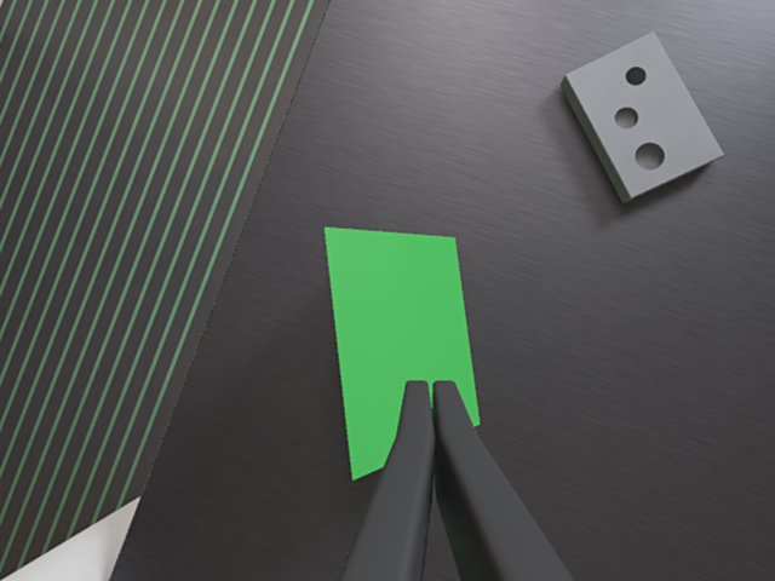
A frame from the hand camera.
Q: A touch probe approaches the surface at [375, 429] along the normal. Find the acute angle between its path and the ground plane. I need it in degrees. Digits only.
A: 40
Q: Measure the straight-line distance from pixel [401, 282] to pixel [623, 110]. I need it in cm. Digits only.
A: 16.2
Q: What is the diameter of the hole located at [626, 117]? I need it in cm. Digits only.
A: 1.3
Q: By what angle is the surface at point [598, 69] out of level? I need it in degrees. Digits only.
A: 0
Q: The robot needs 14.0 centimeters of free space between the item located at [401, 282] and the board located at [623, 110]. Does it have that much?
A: No.
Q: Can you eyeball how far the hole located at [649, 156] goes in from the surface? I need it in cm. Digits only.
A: 0.6
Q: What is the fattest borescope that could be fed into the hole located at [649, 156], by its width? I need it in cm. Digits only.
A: 1.6
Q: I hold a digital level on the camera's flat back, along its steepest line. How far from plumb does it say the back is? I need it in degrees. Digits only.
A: 82
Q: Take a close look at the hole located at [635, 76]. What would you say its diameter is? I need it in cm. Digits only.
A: 1.1
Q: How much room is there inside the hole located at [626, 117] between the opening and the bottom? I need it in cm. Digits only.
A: 0.5
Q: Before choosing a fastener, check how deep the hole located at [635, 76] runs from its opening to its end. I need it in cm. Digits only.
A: 0.8
